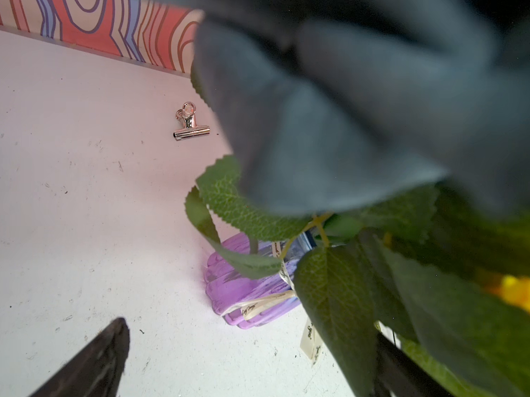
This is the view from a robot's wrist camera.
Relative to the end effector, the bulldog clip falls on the left.
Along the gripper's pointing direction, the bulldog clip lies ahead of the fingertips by 0.36 meters.
